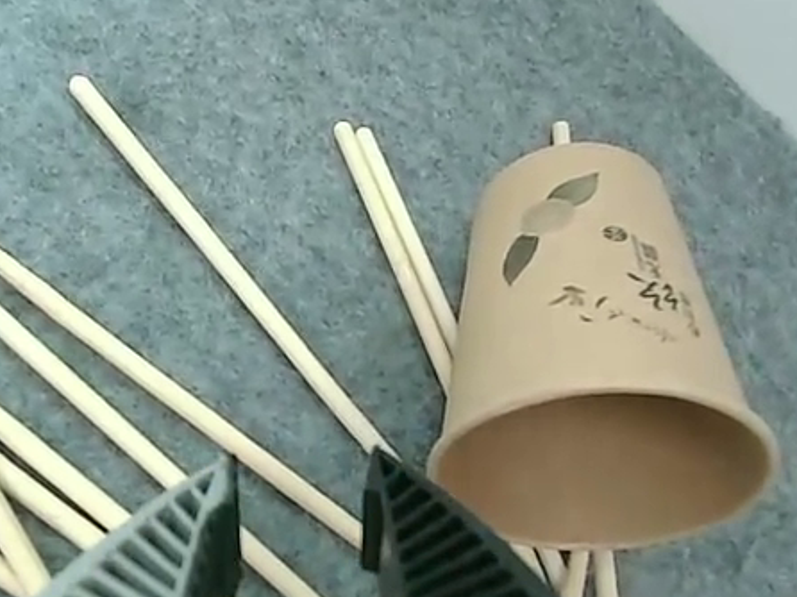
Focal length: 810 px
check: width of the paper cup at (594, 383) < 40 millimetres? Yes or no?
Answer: no
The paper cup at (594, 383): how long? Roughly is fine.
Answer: Probably 10 centimetres.
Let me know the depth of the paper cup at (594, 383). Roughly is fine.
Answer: I'd say 15 centimetres.
